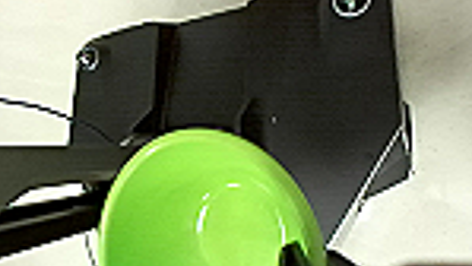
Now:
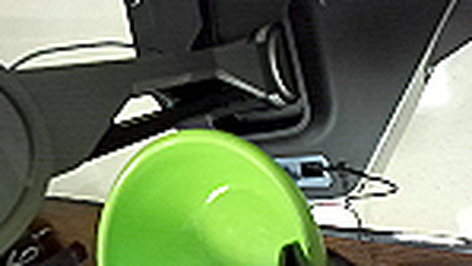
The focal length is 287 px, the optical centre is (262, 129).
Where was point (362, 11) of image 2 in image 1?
[309, 138]
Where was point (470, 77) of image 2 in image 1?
[394, 211]
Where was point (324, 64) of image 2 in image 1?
hidden
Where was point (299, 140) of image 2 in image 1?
hidden
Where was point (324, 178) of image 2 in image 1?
out of view
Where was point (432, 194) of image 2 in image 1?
out of view
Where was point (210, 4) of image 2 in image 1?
[166, 93]
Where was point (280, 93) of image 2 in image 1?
hidden
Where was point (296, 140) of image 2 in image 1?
hidden
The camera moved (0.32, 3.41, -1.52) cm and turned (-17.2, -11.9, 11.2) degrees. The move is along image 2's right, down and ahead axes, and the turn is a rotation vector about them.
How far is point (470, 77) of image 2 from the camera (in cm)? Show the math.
Match in image 1: (394, 211)
Lens distortion: small
With the camera's turn undone = (394, 211) rotated by (17.2, 11.9, -11.2) degrees = (477, 92)
Shift in y = 92 - 77 = 15 px
Pixels from centre = 92 - 129 = -37 px
Depth = (focal length · move down - pixels from centre · move ahead) / shift = (287 · 3.41 - (-37) · (-1.52)) / 15 = (978.67 - 56.24) / 15 = 922.43 / 15 = 61.5 cm
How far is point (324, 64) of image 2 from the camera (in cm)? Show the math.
Match in image 1: hidden, so can't triangulate
Estimated depth ≈ 43.1 cm
